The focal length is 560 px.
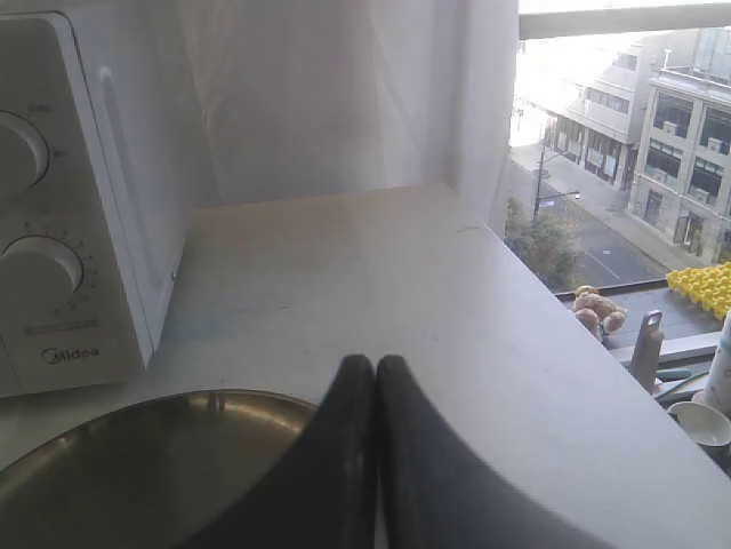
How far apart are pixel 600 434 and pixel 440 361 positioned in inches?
4.28

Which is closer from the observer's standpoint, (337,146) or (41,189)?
(41,189)

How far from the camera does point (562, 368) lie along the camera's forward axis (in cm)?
38.2

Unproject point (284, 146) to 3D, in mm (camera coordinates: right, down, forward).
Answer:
(-101, -131, 721)

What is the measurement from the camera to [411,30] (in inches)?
27.06

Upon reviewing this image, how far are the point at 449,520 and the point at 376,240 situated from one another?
513 millimetres

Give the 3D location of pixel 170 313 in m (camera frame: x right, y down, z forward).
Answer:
(-0.155, 0.052, 0.454)

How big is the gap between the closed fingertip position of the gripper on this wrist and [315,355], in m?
0.285

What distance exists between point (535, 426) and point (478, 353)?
0.246ft

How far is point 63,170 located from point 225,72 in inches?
15.70

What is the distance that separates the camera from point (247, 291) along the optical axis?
484mm

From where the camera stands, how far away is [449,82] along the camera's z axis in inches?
28.64

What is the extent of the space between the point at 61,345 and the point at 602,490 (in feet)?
1.057

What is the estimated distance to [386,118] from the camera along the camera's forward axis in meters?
0.732

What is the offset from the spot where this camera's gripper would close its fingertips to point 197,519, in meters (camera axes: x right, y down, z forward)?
(-0.082, 0.101, 0.159)

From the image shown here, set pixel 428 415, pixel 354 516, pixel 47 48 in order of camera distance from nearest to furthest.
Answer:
pixel 354 516
pixel 428 415
pixel 47 48

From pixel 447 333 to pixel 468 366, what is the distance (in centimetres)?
4.3

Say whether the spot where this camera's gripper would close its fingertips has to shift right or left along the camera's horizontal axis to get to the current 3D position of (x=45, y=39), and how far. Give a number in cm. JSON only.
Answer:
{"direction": "left", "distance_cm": 15.7}

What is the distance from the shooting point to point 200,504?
0.284 m

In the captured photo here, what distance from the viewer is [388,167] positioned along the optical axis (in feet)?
2.497

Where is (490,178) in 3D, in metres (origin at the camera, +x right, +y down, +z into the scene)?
(0.175, -0.097, 0.781)

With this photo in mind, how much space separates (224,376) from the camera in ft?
1.243

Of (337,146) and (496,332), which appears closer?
(496,332)

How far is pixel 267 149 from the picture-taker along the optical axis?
718mm

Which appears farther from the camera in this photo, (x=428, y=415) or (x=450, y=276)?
(x=450, y=276)

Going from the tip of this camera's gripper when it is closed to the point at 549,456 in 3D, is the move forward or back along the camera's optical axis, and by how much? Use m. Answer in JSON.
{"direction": "forward", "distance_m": 0.191}

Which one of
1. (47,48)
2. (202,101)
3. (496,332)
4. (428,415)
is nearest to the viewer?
(428,415)
